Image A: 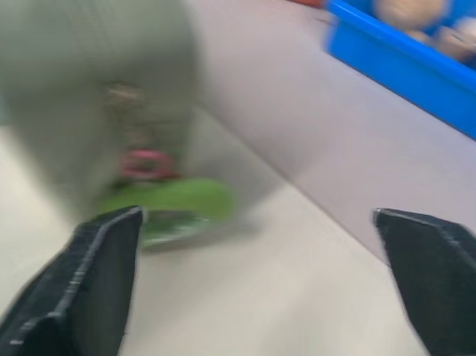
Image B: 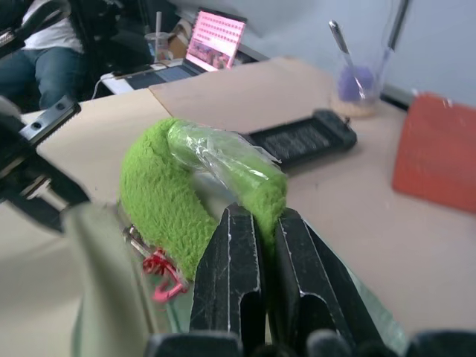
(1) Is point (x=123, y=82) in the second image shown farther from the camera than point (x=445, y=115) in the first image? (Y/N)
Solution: Y.
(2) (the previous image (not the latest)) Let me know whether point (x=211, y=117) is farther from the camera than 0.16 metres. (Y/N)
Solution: Y.
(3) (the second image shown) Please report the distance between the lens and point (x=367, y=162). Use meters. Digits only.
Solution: 0.452
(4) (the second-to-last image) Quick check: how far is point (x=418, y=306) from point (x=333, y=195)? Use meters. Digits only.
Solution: 0.202
